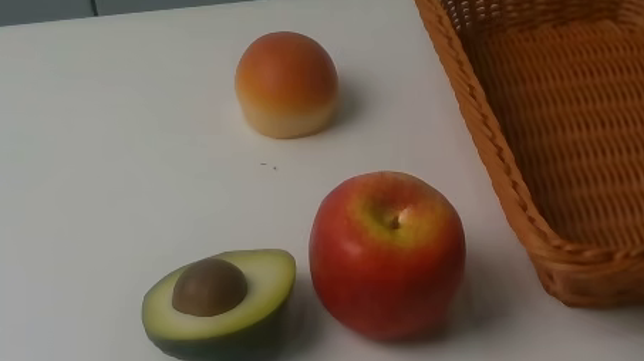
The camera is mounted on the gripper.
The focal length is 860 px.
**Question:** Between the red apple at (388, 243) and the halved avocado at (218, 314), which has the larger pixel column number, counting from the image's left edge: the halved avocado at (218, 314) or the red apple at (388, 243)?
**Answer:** the red apple

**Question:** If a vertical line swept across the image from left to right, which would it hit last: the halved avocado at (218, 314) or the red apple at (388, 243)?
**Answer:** the red apple

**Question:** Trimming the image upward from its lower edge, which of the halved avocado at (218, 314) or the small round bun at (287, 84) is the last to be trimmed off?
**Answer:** the small round bun

